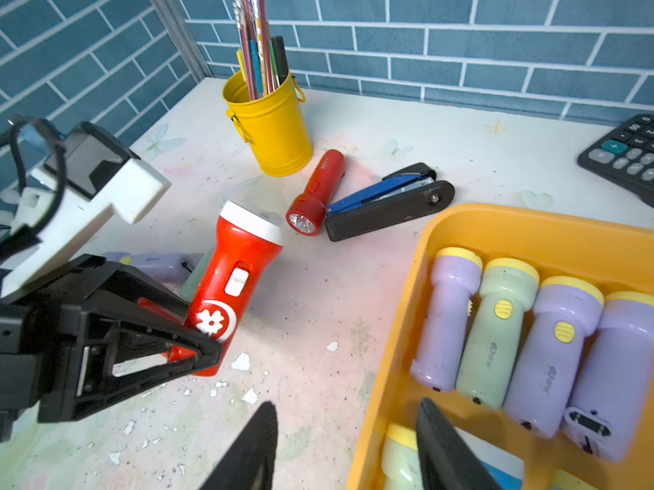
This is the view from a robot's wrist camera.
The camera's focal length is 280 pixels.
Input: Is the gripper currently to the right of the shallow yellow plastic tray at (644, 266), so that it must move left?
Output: No
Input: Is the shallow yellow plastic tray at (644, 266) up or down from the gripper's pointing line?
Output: You'd move down.
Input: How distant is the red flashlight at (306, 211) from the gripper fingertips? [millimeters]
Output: It measures 268 millimetres.
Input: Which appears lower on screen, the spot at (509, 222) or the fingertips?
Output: In the frame, the fingertips appear lower than the spot at (509, 222).
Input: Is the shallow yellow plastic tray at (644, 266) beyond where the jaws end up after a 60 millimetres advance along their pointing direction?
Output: Yes
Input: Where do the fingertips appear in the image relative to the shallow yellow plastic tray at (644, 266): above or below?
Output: The fingertips appear below the shallow yellow plastic tray at (644, 266) in the image.
